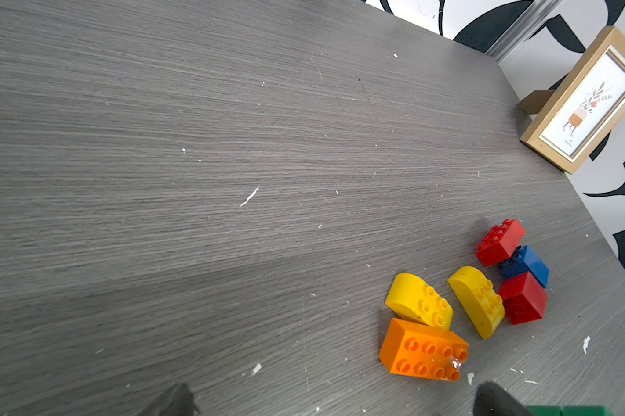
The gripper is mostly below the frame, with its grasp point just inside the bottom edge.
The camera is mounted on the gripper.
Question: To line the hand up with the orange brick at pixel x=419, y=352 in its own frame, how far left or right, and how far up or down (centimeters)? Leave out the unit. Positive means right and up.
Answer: (6.5, -7.9)

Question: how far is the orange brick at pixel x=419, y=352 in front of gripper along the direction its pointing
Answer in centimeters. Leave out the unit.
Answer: 9.2

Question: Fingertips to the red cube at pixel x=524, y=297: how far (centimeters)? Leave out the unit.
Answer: 28.5

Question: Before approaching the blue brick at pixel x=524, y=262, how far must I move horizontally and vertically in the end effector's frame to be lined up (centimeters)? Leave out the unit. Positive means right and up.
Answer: (21.5, -8.4)

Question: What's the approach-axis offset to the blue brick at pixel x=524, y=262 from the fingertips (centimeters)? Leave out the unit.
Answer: 21.5

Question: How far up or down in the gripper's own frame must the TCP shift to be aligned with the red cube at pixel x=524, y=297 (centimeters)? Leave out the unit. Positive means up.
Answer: -10.0

